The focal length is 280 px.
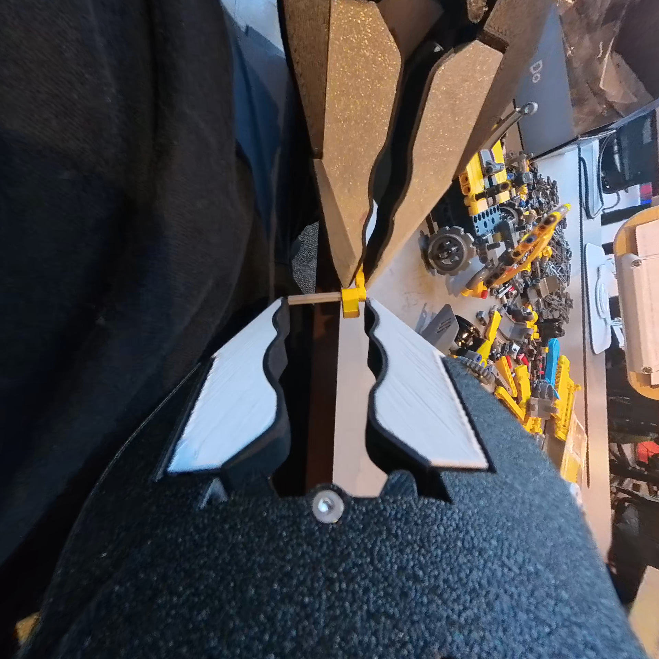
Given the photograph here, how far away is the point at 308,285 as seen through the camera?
199 millimetres

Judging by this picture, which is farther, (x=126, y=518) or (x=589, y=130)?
(x=589, y=130)

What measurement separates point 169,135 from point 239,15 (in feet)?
1.651

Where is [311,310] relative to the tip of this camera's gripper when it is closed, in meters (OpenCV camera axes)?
(-0.012, 0.001, 0.037)

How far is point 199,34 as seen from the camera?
2.70 inches

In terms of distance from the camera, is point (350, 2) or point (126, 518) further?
point (350, 2)

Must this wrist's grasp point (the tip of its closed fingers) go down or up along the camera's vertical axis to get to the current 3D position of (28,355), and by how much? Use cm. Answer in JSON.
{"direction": "down", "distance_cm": 1.9}

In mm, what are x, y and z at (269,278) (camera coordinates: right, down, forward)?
(-33, -28, 153)

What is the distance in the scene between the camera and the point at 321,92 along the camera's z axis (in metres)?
0.091

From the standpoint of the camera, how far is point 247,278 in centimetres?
13.7

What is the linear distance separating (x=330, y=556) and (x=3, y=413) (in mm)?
62

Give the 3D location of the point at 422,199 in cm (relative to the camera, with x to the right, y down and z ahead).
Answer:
(4.0, -5.7, 12.0)

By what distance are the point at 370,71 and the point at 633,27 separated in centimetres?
56.6

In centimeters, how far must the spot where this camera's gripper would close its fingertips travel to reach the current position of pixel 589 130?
49.2

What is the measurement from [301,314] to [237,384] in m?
0.105

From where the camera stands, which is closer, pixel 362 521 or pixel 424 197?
pixel 362 521

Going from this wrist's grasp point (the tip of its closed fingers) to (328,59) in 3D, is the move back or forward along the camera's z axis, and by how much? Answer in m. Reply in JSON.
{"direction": "back", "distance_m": 0.066}

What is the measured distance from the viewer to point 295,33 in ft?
0.267

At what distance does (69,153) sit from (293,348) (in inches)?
5.63

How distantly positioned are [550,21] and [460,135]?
1.301 feet

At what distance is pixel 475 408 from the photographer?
7.6 centimetres

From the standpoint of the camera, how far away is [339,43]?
0.279 feet

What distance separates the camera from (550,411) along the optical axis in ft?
1.115

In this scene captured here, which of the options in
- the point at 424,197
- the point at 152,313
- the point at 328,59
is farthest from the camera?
the point at 424,197

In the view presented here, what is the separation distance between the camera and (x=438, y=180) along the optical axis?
0.117 m

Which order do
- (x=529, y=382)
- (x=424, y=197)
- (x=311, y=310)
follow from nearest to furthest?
(x=424, y=197), (x=311, y=310), (x=529, y=382)

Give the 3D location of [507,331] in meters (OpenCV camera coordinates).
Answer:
(0.207, 0.002, 0.322)
